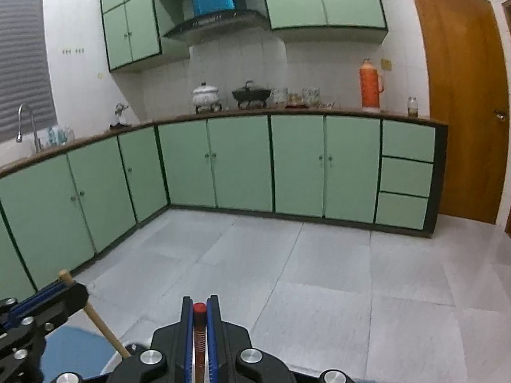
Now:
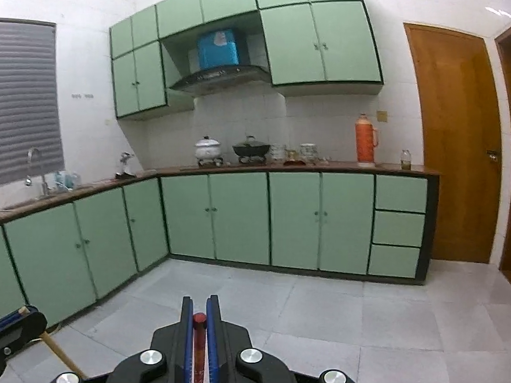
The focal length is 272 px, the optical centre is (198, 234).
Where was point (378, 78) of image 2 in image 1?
[383, 25]
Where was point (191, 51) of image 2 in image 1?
[185, 1]
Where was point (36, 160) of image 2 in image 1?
[27, 117]
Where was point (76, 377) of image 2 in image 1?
on the gripper
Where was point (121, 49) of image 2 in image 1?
[112, 2]
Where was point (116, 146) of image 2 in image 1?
[110, 99]
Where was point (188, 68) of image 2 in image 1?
[182, 17]
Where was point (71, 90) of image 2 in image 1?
[61, 46]
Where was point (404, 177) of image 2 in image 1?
[411, 124]
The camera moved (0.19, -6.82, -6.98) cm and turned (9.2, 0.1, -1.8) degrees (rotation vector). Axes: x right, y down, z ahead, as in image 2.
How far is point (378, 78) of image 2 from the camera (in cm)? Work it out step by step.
Match in image 1: (383, 25)
Lens distortion: too large to triangulate
Estimated depth ~ 123.8 cm
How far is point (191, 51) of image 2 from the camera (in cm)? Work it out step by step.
Match in image 1: (185, 1)
Lens distortion: too large to triangulate
Estimated depth ~ 225.0 cm
